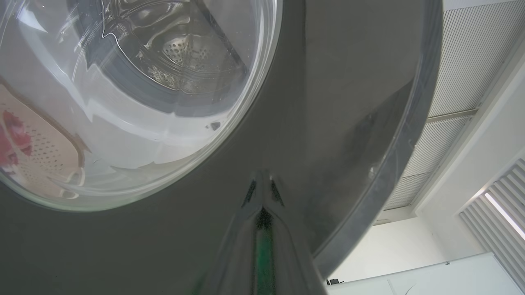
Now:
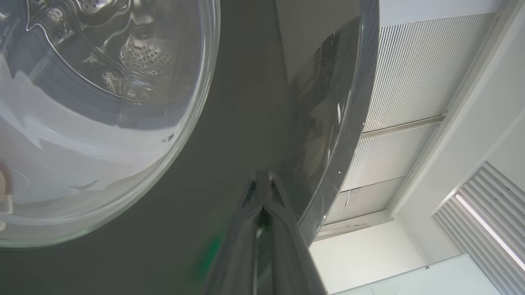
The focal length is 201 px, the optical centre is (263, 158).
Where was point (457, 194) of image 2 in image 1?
[486, 192]
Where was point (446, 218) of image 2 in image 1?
[473, 216]
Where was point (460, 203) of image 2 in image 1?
[489, 202]
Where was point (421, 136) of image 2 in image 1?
[451, 130]
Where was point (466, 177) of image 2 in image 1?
[497, 174]
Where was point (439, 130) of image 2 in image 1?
[471, 124]
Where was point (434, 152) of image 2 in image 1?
[465, 147]
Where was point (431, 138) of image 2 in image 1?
[462, 132]
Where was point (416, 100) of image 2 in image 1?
[447, 92]
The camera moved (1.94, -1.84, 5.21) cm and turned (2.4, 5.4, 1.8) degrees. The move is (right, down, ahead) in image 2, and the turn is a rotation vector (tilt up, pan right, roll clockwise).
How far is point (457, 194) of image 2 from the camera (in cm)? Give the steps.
In image 1: (486, 192)
Lens distortion: too large to triangulate
Depth ≈ 206.6 cm
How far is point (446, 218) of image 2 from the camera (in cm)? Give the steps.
In image 1: (473, 216)
Lens distortion: too large to triangulate
Depth ≈ 219.3 cm
